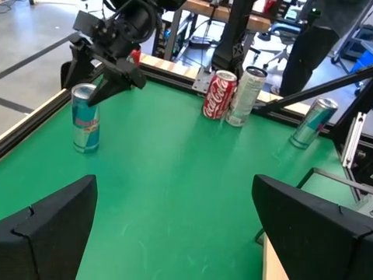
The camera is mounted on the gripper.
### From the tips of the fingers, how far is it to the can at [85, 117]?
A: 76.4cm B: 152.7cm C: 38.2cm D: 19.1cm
C

